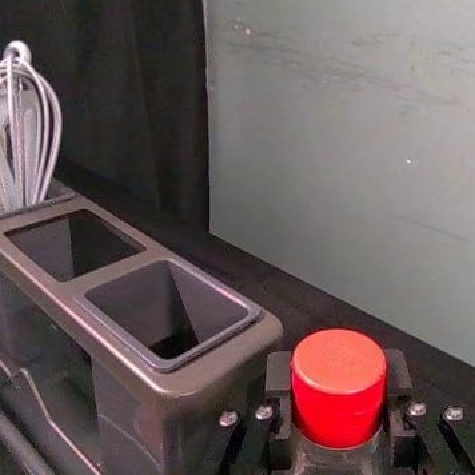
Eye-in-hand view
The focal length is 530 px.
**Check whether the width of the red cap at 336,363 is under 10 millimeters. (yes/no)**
no

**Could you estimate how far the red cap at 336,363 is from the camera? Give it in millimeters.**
about 141 millimeters

